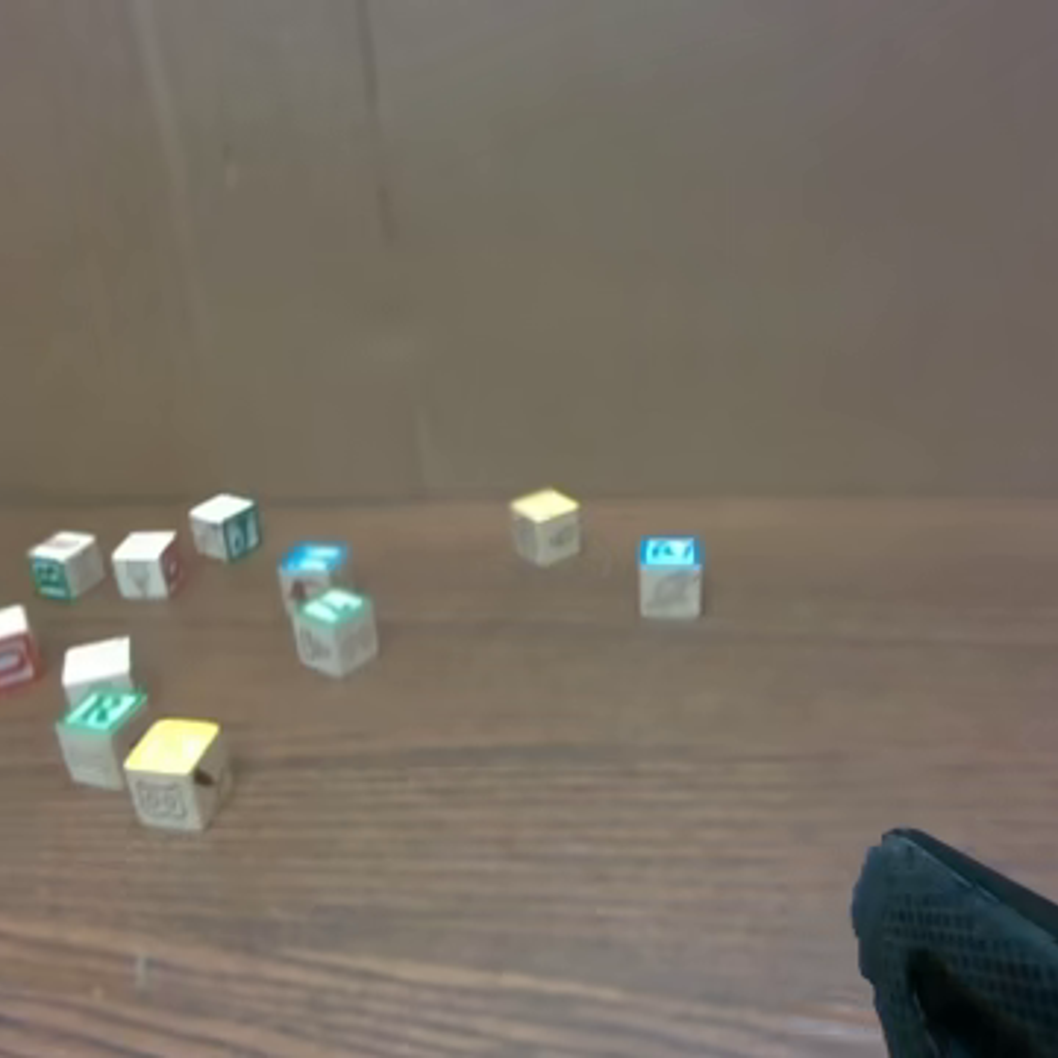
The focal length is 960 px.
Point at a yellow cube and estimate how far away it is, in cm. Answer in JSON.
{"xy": [171, 771], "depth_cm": 37.0}
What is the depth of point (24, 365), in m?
0.709
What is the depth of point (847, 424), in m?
0.568
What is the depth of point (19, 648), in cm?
49.0
